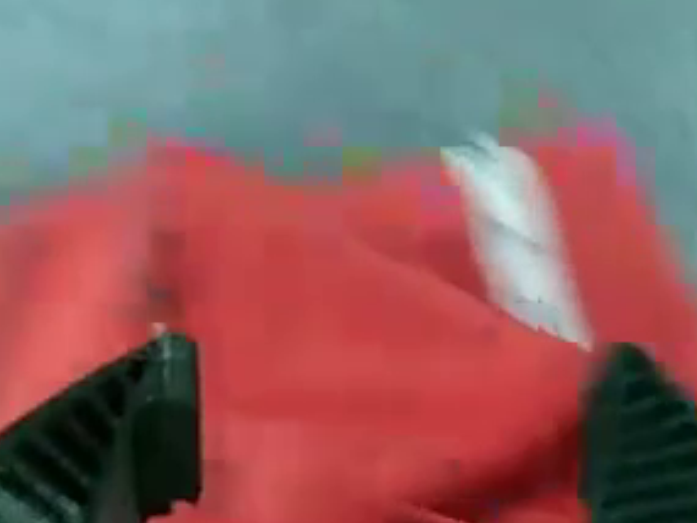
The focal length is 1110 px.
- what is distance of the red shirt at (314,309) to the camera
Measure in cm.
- That's 20.0 centimeters.
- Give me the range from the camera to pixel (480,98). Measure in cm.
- Looks like 22.9 centimeters.
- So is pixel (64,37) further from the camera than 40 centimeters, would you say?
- No.
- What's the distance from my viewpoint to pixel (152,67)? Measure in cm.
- Maybe 21.0 centimeters.
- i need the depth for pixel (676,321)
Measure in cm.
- I'd say 23.5 centimeters.
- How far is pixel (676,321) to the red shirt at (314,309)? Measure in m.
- Straight line: 0.080 meters.
